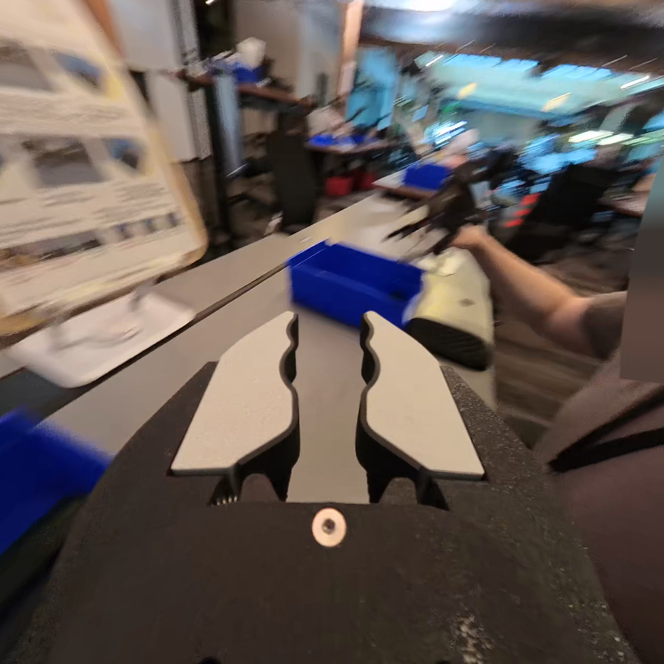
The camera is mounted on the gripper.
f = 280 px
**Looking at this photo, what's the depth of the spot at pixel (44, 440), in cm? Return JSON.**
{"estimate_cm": 26.4}

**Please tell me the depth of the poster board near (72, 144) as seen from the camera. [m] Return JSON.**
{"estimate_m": 0.346}

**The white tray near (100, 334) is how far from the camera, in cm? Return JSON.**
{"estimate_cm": 48.1}

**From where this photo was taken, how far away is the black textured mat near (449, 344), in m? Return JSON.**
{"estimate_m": 0.602}

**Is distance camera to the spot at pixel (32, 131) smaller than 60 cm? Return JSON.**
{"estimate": true}

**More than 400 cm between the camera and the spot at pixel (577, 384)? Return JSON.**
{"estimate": false}

